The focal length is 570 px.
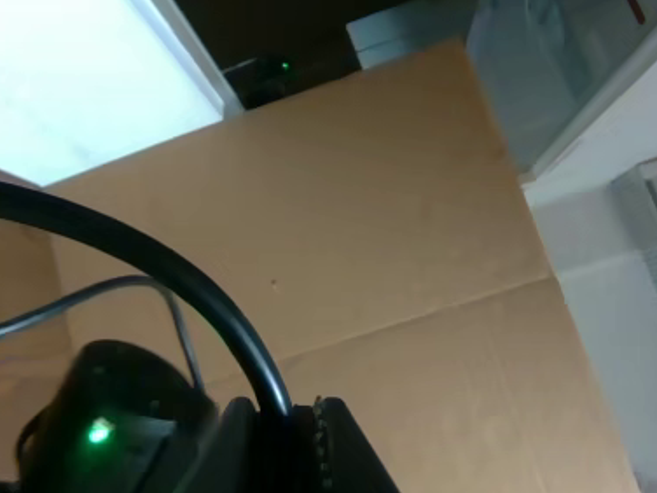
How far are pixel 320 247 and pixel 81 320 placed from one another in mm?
422

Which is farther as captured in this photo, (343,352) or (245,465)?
(343,352)

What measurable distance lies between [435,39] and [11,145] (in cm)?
69.9

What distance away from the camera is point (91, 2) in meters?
0.577

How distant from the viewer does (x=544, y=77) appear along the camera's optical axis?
2861 millimetres

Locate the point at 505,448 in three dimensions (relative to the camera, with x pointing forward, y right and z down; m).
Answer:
(0.840, 0.252, 0.289)

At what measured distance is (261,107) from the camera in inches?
37.17

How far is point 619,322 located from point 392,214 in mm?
2954

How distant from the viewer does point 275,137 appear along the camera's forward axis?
0.934m

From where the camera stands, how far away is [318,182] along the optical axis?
36.08 inches

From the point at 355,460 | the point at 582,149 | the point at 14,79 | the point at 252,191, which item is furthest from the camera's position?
the point at 582,149

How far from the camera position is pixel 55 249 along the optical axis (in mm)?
955

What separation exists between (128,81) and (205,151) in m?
0.220

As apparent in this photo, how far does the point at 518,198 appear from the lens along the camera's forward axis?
87.8 centimetres

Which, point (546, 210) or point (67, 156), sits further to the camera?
point (546, 210)

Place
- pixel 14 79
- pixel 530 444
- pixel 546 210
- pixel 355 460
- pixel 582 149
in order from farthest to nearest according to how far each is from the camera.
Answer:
1. pixel 546 210
2. pixel 582 149
3. pixel 530 444
4. pixel 14 79
5. pixel 355 460

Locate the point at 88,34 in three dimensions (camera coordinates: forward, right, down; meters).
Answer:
(0.624, -0.276, -0.244)

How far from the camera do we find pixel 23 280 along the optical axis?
2.776 ft

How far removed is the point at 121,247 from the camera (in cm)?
8.5

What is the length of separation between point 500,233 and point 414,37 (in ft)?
1.183

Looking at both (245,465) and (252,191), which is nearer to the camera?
(245,465)

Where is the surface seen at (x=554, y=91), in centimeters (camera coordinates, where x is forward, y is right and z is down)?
(282.8, 110.1, -75.9)

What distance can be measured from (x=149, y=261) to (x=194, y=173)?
88.8cm
